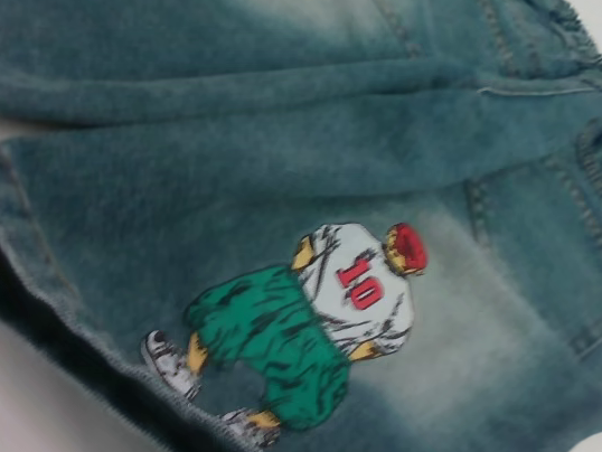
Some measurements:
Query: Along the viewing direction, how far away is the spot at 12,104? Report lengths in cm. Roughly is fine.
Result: 21cm
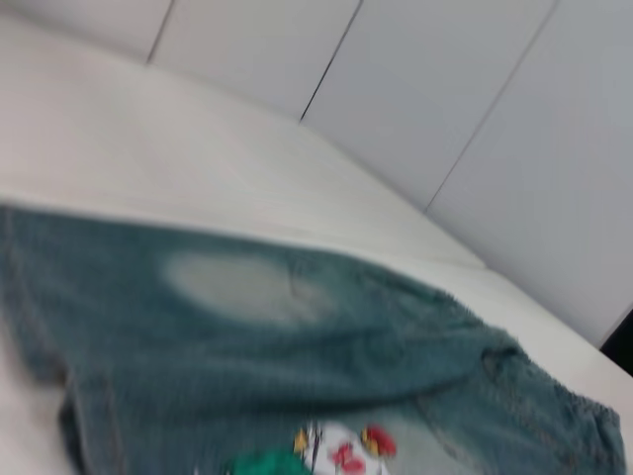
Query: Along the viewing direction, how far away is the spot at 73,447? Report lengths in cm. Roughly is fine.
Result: 27cm
